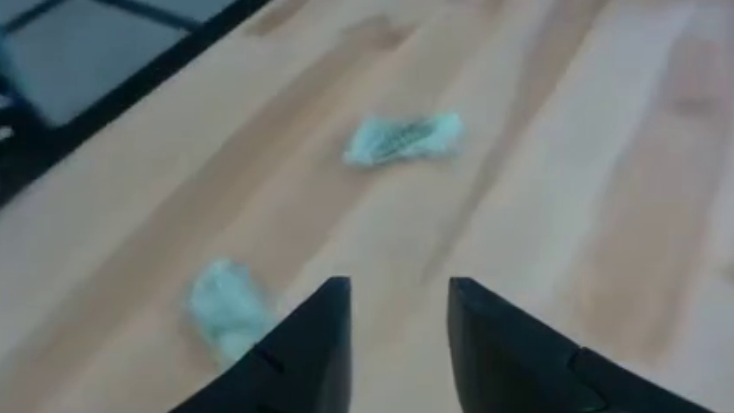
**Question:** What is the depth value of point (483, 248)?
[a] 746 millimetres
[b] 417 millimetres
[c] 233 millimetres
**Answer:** [c] 233 millimetres

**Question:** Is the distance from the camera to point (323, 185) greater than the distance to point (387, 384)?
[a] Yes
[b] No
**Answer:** [a] Yes

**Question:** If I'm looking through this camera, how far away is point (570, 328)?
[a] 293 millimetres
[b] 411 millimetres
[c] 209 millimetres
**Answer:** [c] 209 millimetres

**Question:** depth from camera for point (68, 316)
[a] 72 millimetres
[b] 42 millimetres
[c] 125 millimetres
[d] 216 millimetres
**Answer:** [d] 216 millimetres

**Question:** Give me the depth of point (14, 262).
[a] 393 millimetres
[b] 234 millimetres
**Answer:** [b] 234 millimetres

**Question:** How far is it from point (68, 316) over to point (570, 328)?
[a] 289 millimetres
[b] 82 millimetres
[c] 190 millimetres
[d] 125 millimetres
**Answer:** [c] 190 millimetres

